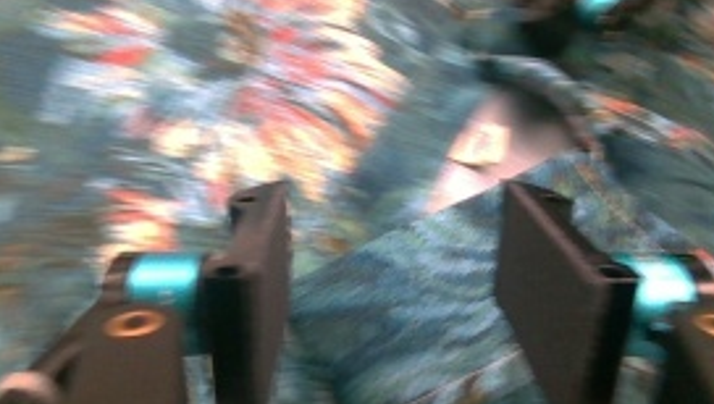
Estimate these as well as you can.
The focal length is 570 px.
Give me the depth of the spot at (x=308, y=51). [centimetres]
21.0 cm, roughly.

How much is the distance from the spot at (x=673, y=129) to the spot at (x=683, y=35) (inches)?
Around 2.9 in.

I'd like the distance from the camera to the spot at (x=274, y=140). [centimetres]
Looks like 18.1 cm.

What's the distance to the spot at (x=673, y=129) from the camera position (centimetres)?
I'd estimate 22.1 cm.

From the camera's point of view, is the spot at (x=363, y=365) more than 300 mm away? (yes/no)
no

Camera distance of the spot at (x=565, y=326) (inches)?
It's about 3.3 in away.

